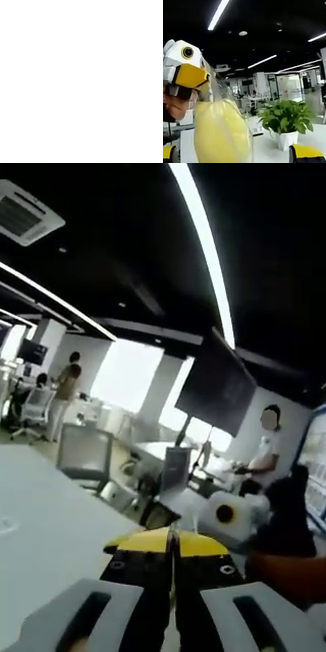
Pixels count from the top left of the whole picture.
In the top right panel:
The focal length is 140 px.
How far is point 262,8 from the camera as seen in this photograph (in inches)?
97.26

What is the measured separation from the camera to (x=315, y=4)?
225.6 centimetres

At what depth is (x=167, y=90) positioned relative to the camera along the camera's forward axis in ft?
0.710

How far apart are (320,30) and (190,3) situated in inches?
142.99

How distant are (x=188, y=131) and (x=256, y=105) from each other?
15.045 feet

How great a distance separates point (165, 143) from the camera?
1.219 m

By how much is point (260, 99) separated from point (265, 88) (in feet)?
1.784

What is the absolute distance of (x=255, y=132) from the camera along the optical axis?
1.206m

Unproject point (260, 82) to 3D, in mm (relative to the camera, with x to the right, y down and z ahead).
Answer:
(711, 40, 6106)

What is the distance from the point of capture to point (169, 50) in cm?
21.9

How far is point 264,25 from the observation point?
318.2 centimetres

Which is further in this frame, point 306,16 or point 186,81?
point 306,16

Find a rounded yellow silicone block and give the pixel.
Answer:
[221, 137]

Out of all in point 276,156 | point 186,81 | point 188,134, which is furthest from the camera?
point 188,134

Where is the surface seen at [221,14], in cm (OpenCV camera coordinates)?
(-41.6, -130.5, 237.2)

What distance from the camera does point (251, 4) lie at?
232.2cm

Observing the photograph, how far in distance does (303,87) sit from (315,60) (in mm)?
1332

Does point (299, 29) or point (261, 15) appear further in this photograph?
point (299, 29)

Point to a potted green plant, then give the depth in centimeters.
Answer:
[285, 118], 69.0 centimeters
